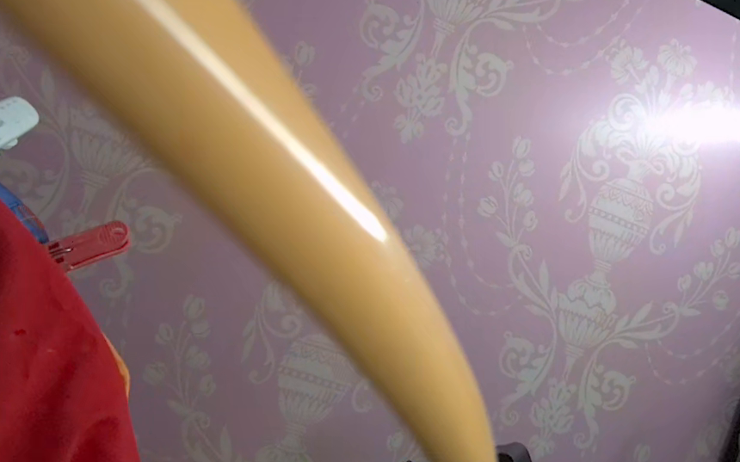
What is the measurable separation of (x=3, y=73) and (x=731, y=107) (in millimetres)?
799

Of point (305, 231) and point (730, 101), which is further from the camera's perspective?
point (730, 101)

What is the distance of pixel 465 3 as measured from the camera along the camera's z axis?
626 mm

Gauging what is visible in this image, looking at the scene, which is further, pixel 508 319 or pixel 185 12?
pixel 508 319

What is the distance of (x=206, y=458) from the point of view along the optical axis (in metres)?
0.697

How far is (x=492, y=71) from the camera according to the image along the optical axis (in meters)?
0.637

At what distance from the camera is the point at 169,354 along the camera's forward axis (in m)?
0.681

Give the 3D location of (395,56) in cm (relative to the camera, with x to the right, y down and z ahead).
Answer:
(3.2, -18.3, 63.6)

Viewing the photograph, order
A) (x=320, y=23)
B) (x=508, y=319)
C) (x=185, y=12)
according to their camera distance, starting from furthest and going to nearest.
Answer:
(x=508, y=319)
(x=320, y=23)
(x=185, y=12)

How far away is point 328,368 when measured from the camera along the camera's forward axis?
2.250 feet

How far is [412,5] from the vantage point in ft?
2.058

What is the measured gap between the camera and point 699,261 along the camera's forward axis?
66.8 centimetres

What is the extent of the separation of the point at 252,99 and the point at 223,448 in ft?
2.312

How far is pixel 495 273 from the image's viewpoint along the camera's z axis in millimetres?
671

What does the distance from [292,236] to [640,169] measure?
693mm

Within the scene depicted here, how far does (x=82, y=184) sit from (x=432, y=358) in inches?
26.11

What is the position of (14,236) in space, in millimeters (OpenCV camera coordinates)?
(-121, 0, 233)

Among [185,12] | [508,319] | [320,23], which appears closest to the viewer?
[185,12]

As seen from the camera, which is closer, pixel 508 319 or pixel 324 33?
pixel 324 33

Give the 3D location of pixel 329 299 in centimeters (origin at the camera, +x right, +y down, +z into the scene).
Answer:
(-0.3, 0.5, 5.3)

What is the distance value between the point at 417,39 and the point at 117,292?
1.321 feet

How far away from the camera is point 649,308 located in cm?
67.7

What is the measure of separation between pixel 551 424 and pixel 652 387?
5.33 inches
